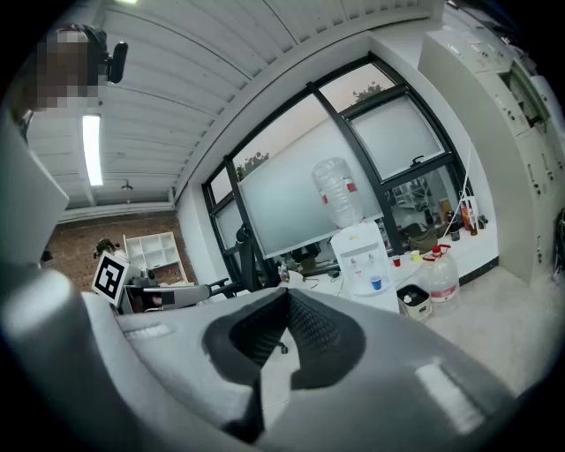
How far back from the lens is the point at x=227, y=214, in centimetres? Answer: 232.6 cm.
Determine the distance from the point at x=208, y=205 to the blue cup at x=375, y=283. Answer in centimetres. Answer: 293.6 cm.
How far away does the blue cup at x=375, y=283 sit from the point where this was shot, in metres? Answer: 0.682 m.
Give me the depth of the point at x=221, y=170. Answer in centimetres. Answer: 233.9 cm.
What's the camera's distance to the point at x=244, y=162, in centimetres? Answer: 200.9 cm.
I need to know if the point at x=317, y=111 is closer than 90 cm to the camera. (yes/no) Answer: No.
